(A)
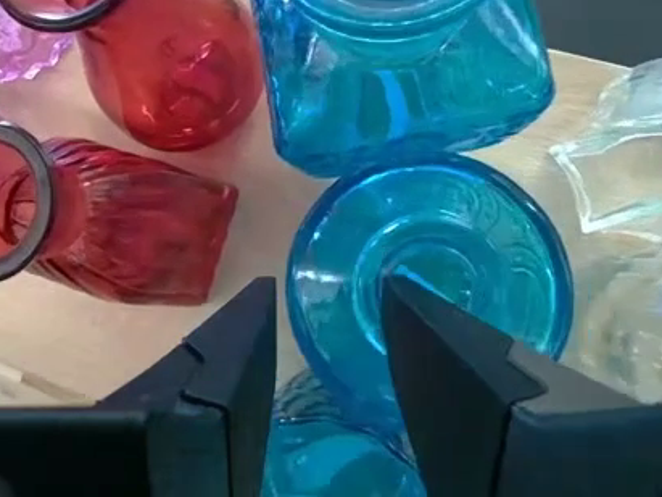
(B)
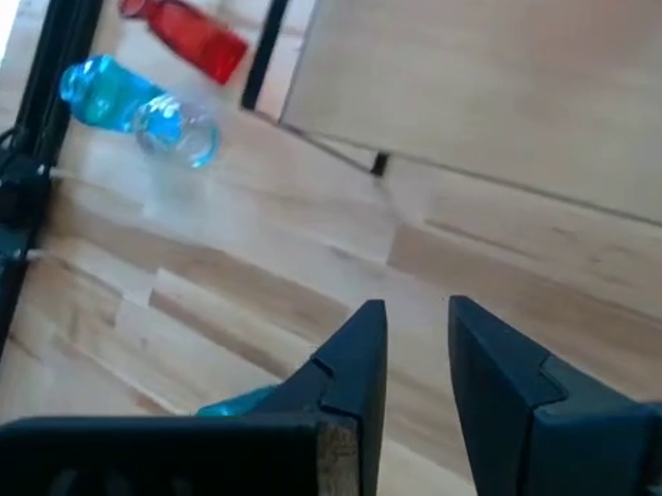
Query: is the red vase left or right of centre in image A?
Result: Left
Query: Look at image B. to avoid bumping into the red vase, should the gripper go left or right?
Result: Right
